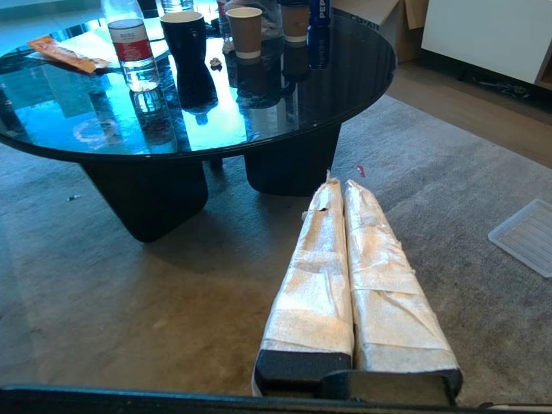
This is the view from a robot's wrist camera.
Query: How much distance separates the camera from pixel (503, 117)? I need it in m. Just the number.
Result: 1.495
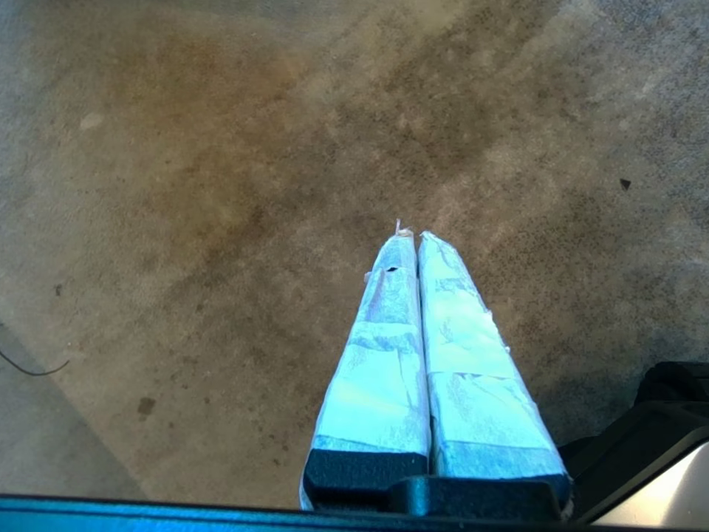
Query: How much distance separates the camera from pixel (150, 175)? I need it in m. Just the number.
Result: 0.569
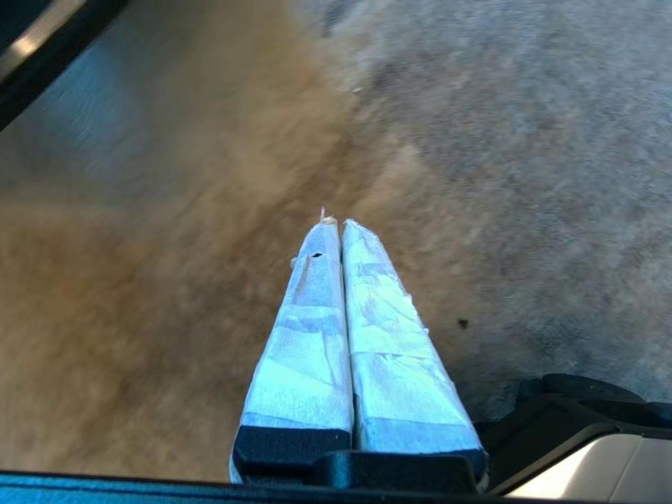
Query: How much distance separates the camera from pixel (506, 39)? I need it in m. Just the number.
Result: 0.564
